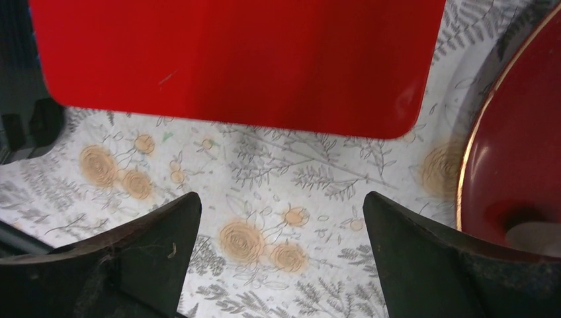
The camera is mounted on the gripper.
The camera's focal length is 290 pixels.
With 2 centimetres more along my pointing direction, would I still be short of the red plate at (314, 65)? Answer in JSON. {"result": true}
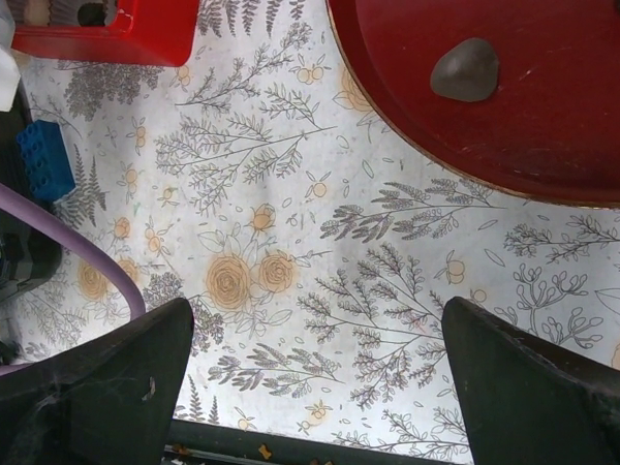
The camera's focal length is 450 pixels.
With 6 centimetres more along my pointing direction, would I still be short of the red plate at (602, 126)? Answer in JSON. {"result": true}
